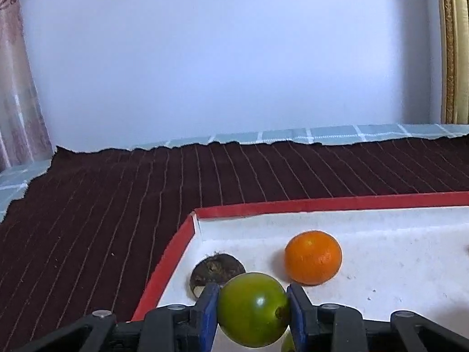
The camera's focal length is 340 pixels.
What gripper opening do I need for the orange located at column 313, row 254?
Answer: ~0.043 m
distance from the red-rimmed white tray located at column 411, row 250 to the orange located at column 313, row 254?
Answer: ~0.096 m
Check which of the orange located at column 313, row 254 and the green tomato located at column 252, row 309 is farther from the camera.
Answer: the orange
